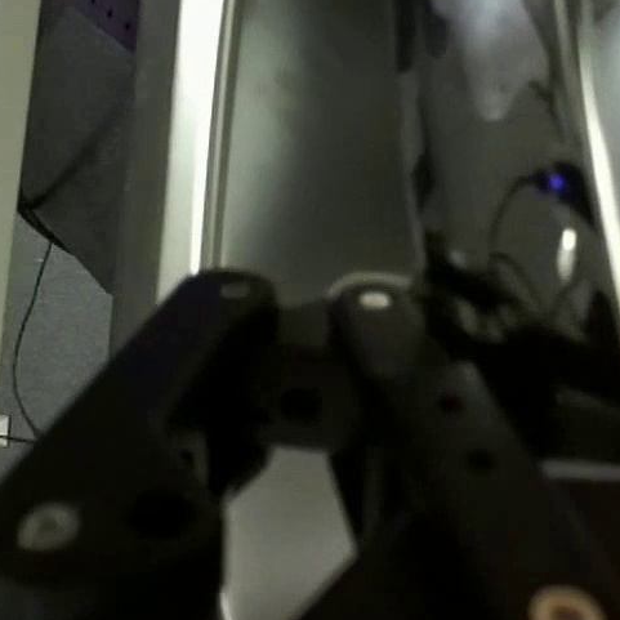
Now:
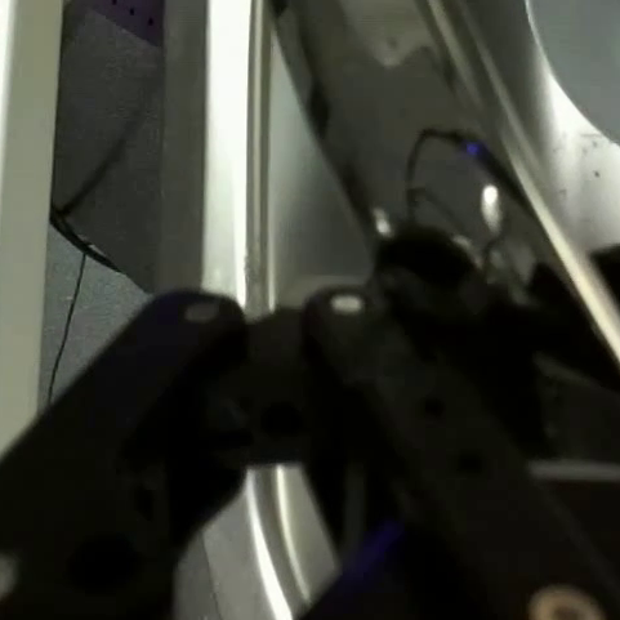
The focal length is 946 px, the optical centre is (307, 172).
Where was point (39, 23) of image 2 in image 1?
[10, 68]
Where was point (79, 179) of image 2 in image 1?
[50, 174]
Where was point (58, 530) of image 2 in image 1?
on the gripper
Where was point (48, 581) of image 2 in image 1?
on the gripper
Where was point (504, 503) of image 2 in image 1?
on the gripper
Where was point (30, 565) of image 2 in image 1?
on the gripper
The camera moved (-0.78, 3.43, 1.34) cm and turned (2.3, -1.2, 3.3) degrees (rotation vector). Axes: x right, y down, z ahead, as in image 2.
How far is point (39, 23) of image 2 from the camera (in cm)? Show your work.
Same point in image 1: (10, 68)
Lens distortion: small
With the camera's turn undone = (10, 68) rotated by (-2.3, 1.2, -3.3) degrees = (28, 123)
Shift in y = 123 - 23 = 100 px
Pixels from centre = 123 - 172 = -49 px
Depth = (focal length · move down - pixels from centre · move ahead) / shift = (946 · 3.43 - (-49) · 1.34) / 100 = (3244.78 - (-65.66)) / 100 = 3310.44 / 100 = 33.1 cm
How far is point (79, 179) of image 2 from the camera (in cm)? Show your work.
Same point in image 1: (50, 174)
Lens distortion: small
With the camera's turn undone = (50, 174) rotated by (-2.3, 1.2, -3.3) degrees = (72, 226)
Shift in y = 226 - 179 = 47 px
Pixels from centre = 226 - 172 = 54 px
Depth = (focal length · move down - pixels from centre · move ahead) / shift = (946 · 3.43 - 54 · 1.34) / 47 = (3244.78 - 72.36) / 47 = 3172.42 / 47 = 67.5 cm
